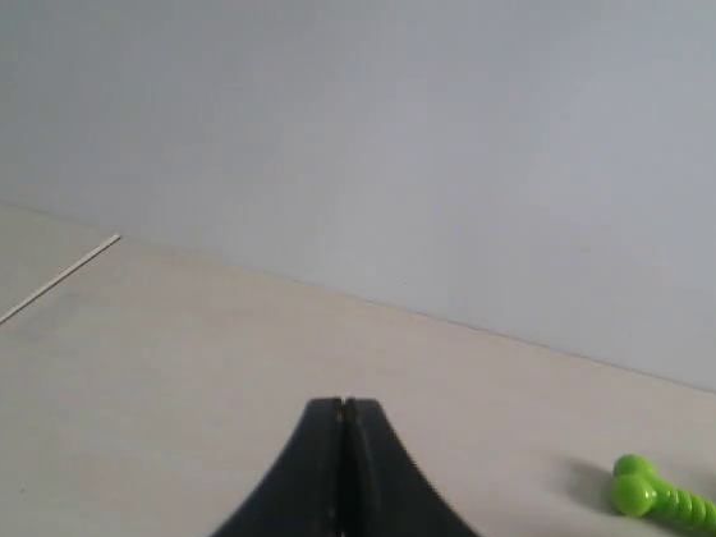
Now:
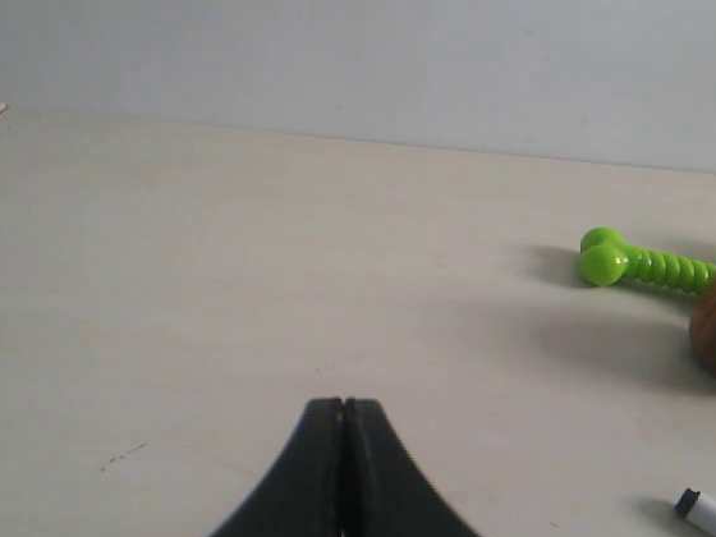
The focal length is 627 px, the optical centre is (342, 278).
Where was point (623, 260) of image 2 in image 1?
[651, 494]
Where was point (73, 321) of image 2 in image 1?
[147, 468]
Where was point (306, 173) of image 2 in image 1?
[367, 343]
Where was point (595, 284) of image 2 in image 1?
[623, 513]
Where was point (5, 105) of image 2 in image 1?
[119, 235]
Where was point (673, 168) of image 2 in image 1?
[714, 393]
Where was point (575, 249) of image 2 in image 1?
[609, 471]
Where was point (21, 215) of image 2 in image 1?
[118, 350]
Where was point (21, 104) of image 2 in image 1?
[132, 236]
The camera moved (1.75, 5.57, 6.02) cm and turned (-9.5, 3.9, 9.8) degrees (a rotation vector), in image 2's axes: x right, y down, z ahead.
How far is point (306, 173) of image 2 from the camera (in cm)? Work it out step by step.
In image 1: (367, 343)
Lens distortion: small
Corrected for the turn = (367, 343) rotated by (9.5, -3.9, -9.8) degrees = (326, 238)
Parallax in y = 238 - 173 = 65 px
Pixels from centre = 238 - 278 = -40 px
Depth = (focal length · move down - pixels from centre · move ahead) / parallax = (627 · 5.57 - (-40) · 6.02) / 65 = (3492.39 - (-240.8)) / 65 = 3733.19 / 65 = 57.4 cm
